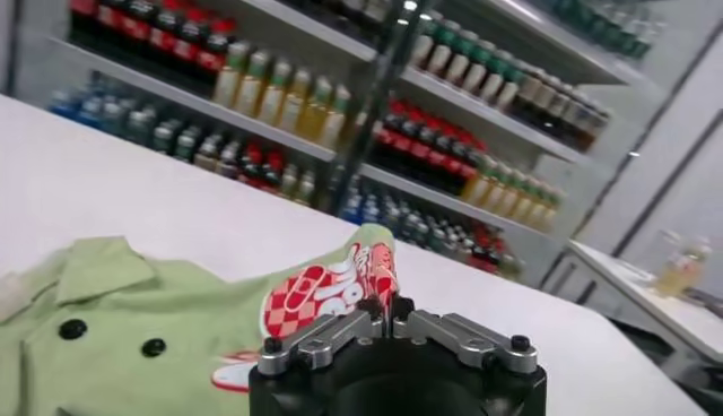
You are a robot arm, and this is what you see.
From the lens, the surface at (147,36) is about 1.10 m away.
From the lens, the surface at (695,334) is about 0.98 m away.
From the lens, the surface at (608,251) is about 2.53 m away.
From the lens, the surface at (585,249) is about 1.38 m away.
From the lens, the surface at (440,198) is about 1.42 m away.
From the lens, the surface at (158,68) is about 1.15 m away.
